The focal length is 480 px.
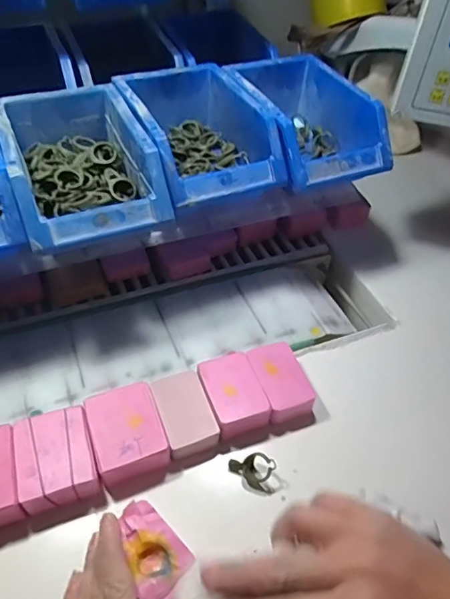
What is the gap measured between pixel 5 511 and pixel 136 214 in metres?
0.253

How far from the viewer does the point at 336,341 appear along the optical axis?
509 mm

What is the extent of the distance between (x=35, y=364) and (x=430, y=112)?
472 mm

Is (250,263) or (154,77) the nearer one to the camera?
(154,77)

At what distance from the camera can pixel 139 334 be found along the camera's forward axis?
0.497 metres

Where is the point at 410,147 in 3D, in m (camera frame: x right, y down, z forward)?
(0.311, -0.255, 0.800)

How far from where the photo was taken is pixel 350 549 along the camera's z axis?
0.258 metres

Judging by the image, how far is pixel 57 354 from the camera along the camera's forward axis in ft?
1.561

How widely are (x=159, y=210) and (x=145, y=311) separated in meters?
0.138

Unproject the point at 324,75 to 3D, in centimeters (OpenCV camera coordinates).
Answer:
(11.7, -26.3, 56.0)

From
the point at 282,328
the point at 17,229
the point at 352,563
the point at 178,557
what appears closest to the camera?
the point at 352,563

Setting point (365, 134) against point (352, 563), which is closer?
point (352, 563)

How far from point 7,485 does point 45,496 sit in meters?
0.030

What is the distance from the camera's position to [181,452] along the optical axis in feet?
1.353

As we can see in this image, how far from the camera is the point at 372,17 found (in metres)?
0.656

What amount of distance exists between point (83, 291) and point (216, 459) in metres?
0.247

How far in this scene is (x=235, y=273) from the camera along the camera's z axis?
0.579 metres

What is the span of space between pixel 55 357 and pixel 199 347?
0.143 meters

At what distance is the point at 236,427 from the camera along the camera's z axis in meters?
0.416

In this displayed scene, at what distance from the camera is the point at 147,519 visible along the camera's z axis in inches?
14.26

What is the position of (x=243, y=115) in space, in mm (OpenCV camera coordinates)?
(19, -192, 501)

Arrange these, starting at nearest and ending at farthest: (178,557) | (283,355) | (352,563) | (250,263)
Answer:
(352,563) → (178,557) → (283,355) → (250,263)

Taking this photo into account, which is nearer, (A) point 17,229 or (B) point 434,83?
(A) point 17,229
